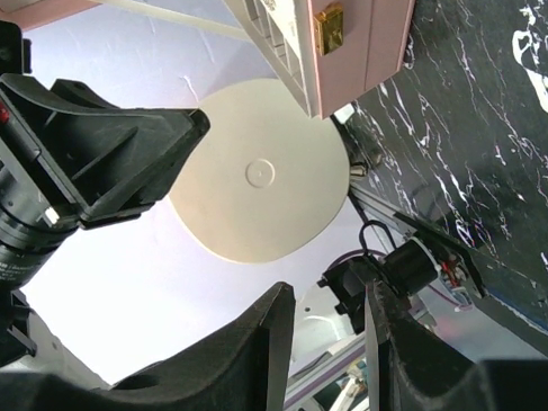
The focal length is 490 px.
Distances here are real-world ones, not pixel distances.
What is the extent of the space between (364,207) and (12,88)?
2.153 ft

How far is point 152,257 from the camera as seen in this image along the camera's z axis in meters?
0.873

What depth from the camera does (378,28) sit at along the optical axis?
31.0 cm

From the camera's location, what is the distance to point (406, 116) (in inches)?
17.35

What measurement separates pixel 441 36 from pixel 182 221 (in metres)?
0.417

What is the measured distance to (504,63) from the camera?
0.260m

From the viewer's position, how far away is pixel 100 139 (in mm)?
313

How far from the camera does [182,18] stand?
0.426 metres

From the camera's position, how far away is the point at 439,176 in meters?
0.449

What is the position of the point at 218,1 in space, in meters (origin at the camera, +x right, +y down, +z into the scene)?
(-0.081, -0.315, 0.797)

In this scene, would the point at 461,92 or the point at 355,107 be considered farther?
the point at 355,107

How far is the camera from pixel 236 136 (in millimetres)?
634

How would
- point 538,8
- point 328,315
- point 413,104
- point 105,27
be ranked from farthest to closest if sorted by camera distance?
1. point 105,27
2. point 328,315
3. point 413,104
4. point 538,8

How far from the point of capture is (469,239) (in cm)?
47.1

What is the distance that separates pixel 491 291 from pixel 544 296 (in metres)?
0.124

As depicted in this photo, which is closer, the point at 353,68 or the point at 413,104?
the point at 353,68

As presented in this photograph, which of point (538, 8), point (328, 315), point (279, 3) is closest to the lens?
point (538, 8)

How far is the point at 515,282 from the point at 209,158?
0.389 metres

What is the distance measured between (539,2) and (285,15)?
147 mm

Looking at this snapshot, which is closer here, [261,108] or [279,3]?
[279,3]

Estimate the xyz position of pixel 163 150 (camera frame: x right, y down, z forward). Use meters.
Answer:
(-0.062, -0.032, 0.299)

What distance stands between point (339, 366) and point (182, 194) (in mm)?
503

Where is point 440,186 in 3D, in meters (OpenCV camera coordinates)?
(0.163, -0.019, 0.461)
